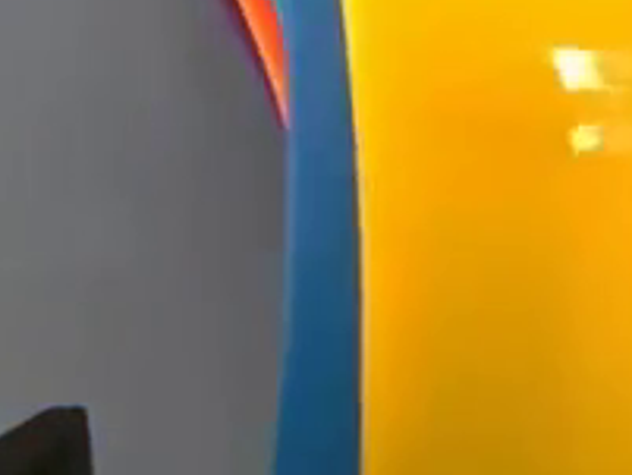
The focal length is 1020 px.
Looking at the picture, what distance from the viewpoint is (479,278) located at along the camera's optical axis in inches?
3.31

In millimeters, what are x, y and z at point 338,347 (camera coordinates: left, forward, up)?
(-2, 92, -10)

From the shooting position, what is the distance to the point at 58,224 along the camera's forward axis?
165 millimetres

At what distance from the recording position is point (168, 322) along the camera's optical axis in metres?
0.163

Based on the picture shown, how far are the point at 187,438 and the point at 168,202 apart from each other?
0.125 feet

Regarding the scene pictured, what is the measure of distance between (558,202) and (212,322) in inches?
3.54

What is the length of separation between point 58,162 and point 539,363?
102mm

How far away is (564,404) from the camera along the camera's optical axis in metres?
0.087

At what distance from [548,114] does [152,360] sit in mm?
99

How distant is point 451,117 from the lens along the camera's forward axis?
0.080m

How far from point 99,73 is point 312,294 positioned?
85mm

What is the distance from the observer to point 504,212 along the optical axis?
3.23 inches

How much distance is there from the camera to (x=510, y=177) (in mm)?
81

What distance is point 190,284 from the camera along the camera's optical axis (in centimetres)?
16.3

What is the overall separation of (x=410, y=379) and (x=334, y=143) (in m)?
0.021

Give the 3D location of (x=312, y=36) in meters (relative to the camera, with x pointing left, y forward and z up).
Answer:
(0.000, 0.088, 0.017)

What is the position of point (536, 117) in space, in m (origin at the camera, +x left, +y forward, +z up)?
(-0.017, 0.079, 0.009)

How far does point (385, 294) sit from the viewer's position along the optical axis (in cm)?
8.6
